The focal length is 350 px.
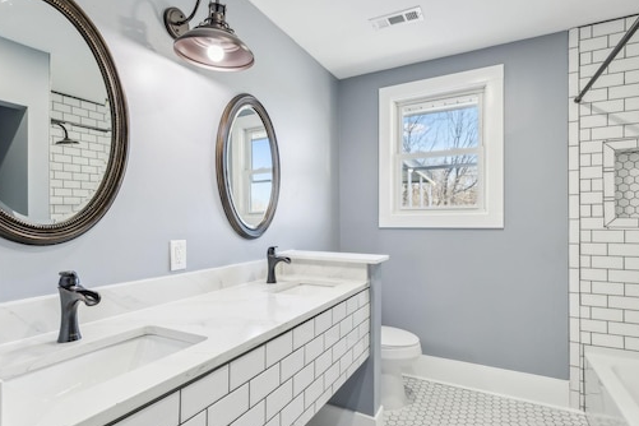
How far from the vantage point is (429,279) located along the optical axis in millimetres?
2749

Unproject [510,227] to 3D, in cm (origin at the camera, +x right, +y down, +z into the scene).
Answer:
(134, 11, 252)

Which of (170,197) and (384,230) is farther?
(384,230)

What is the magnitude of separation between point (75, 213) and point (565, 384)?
2908mm

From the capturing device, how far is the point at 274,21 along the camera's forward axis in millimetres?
2239

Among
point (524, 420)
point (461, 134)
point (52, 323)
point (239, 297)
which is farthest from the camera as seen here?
point (461, 134)

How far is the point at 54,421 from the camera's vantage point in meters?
0.55

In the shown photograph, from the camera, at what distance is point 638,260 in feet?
7.20

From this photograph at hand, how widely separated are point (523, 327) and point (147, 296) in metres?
2.40

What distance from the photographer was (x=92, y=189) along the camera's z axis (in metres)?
1.20

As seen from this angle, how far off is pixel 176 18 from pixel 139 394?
1504 millimetres

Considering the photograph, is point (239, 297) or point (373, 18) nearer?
point (239, 297)

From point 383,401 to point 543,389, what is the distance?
3.58 feet

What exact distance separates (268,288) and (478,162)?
1885mm

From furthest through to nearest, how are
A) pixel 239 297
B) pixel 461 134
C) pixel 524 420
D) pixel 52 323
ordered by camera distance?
pixel 461 134 > pixel 524 420 > pixel 239 297 > pixel 52 323

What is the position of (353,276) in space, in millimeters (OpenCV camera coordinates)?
(181, 339, 1878)

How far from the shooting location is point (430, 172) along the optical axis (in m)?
2.91

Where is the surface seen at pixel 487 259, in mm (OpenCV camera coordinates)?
(1212, 341, 2582)

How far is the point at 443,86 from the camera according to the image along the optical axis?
2.74m

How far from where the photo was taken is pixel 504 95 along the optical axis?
2560mm

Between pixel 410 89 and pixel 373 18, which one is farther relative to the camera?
pixel 410 89

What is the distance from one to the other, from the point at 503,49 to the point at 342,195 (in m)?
1.57

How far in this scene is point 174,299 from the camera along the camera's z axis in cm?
143
